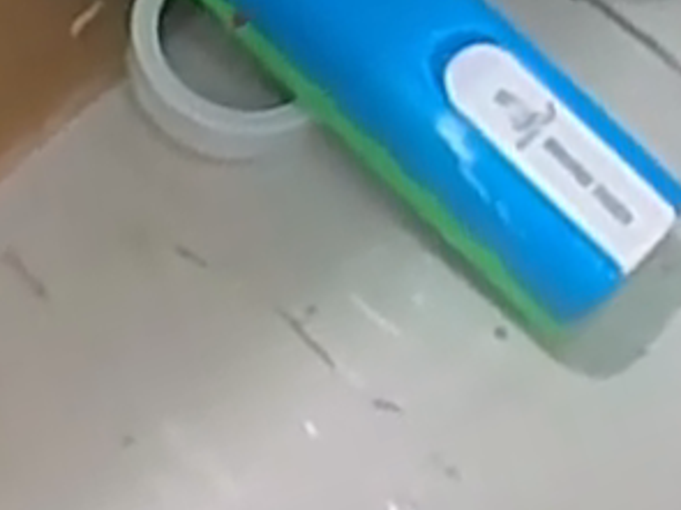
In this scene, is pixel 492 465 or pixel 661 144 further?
pixel 661 144

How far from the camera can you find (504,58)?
0.394 meters

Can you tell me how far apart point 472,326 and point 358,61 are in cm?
6.7

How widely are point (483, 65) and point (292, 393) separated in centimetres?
8.3

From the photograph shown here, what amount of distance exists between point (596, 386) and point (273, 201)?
8.4 centimetres

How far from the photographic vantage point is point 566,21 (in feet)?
1.481

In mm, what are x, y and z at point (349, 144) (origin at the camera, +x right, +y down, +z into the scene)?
(2, -25, 406)

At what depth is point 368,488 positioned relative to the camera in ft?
1.296

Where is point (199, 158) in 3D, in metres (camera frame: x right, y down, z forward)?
(-0.033, -0.023, 0.424)

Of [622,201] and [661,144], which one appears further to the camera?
[661,144]

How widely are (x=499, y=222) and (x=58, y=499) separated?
11.1cm

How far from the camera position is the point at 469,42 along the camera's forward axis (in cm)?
39.6

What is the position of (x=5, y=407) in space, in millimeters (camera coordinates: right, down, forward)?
(-73, 33, 394)

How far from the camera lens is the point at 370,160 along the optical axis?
404 mm

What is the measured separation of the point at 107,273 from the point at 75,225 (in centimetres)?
1.5

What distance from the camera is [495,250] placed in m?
0.396

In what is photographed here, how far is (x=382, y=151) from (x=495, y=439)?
68mm

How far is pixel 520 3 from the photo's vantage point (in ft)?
1.486

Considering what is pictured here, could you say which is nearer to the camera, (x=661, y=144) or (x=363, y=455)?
(x=363, y=455)

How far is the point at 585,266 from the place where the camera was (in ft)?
1.276

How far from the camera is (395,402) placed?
1.325ft
